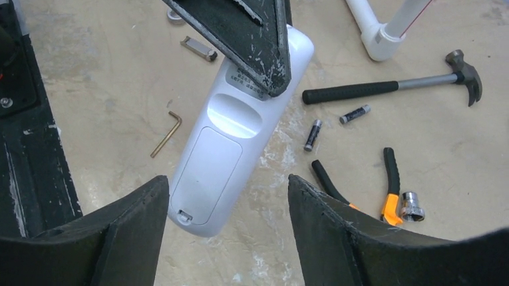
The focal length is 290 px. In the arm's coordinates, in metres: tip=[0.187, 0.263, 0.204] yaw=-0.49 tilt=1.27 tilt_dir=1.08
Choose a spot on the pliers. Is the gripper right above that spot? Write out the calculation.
Pliers: at (394, 175)
Where the gripper would land: (229, 196)
Offset right in the picture ≈ 0.189 m
Offset up in the picture ≈ 0.058 m
Picture right, in the arm's axes = (cos(yaw), sin(yaw)) = (cos(-0.49), sin(-0.49)) = (0.882, -0.471)
Picture up, in the arm's axes = (-sin(yaw), cos(yaw)) = (0.471, 0.882)
Move = offset right * picture right + offset up * picture up = 0.189 * (0.882, -0.471) + 0.058 * (0.471, 0.882) = (0.194, -0.038) m
Goal = tip + move = (0.187, 0.263) + (0.194, -0.038) = (0.381, 0.225) m
Length of the move = sqrt(0.194^2 + (-0.038)^2) = 0.198 m
Lined up (within 0.02 m)? 0.198 >= 0.02, so no
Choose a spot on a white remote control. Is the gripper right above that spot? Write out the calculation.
White remote control: at (241, 111)
Where the gripper would land: (229, 196)
Offset right in the picture ≈ 0.008 m
Offset up in the picture ≈ 0.040 m
Picture right, in the arm's axes = (cos(yaw), sin(yaw)) = (cos(-0.49), sin(-0.49)) = (0.882, -0.471)
Picture up, in the arm's axes = (-sin(yaw), cos(yaw)) = (0.471, 0.882)
Move = offset right * picture right + offset up * picture up = 0.008 * (0.882, -0.471) + 0.040 * (0.471, 0.882) = (0.026, 0.032) m
Goal = tip + move = (0.187, 0.263) + (0.026, 0.032) = (0.213, 0.295) m
Length of the move = sqrt(0.026^2 + 0.032^2) = 0.041 m
Lined up (within 0.02 m)? 0.041 >= 0.02, so no
